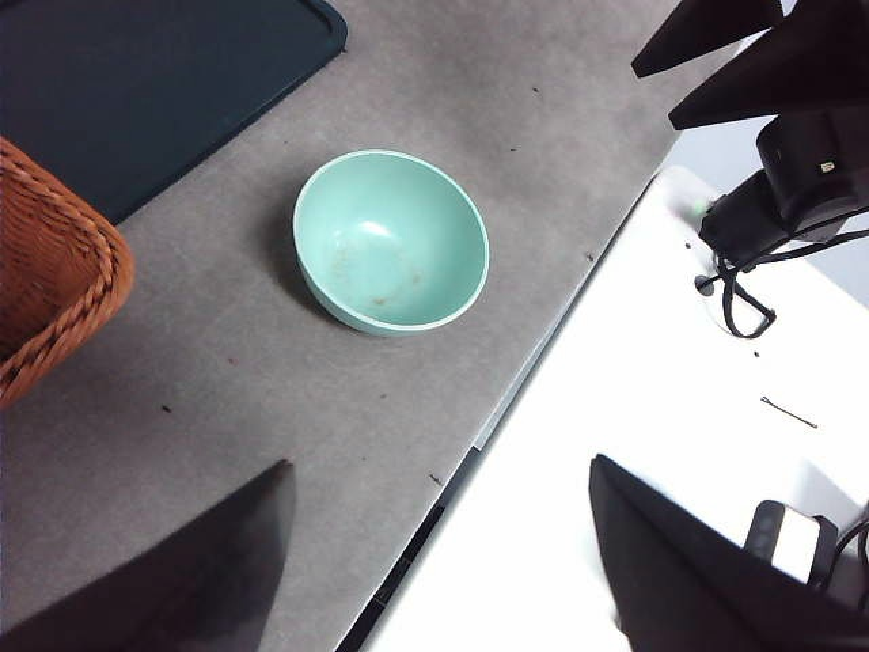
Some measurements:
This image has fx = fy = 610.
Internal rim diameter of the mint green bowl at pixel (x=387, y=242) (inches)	4.5
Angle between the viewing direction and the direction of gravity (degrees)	29
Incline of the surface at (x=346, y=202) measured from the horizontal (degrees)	64
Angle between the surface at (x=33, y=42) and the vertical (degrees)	89
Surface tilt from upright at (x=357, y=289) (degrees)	84
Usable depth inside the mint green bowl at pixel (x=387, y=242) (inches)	2.0
